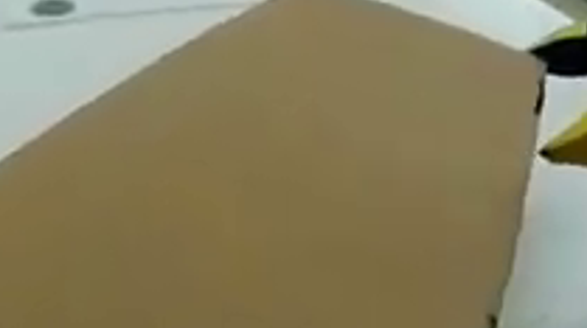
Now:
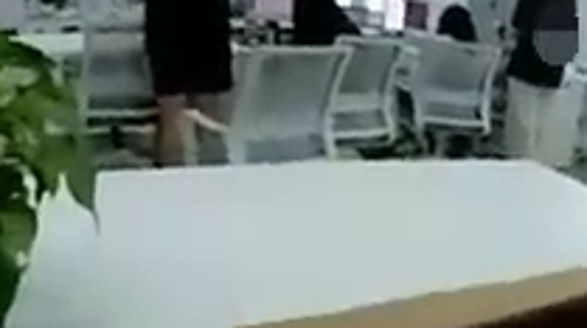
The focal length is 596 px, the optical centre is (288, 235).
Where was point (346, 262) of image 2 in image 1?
out of view
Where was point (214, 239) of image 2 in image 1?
out of view
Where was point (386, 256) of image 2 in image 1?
out of view
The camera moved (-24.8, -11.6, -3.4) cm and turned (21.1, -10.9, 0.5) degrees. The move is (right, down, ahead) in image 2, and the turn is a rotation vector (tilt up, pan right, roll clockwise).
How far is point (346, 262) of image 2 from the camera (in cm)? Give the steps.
In image 1: out of view, so can't triangulate
Depth: about 71.9 cm
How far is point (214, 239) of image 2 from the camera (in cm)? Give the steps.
In image 1: out of view, so can't triangulate
Depth: about 75.1 cm
